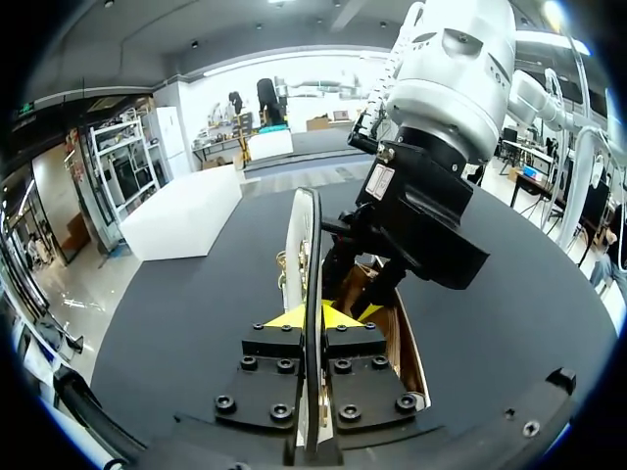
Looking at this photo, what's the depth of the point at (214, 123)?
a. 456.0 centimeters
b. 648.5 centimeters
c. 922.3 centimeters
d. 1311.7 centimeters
a. 456.0 centimeters
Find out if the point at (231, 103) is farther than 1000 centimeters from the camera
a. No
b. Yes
a. No
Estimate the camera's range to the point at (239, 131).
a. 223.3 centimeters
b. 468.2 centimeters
b. 468.2 centimeters
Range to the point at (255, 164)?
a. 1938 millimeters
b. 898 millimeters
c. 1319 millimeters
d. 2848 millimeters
c. 1319 millimeters
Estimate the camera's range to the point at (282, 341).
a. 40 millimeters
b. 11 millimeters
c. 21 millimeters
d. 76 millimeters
d. 76 millimeters
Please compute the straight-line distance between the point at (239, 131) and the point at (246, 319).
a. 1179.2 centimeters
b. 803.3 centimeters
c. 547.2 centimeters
c. 547.2 centimeters
